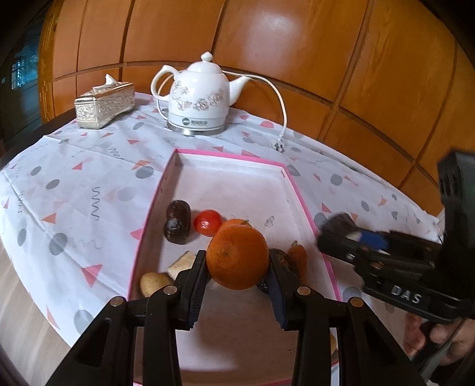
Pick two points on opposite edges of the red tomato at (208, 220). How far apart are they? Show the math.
Actual size ≈ 3.0 cm
Edge pixels: (200, 234), (215, 211)
Apparent size = √((215 - 200)² + (234 - 211)²) = 27 px
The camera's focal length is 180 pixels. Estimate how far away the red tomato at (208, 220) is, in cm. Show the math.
Distance from the camera = focal length × actual size / apparent size = 180 × 3.0 / 27 = 20.0 cm
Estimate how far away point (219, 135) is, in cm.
40.5
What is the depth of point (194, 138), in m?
0.37
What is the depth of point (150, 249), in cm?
16.2
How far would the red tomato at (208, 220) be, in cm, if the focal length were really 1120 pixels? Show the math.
Distance from the camera = focal length × actual size / apparent size = 1120 × 3.0 / 27 = 124.4 cm
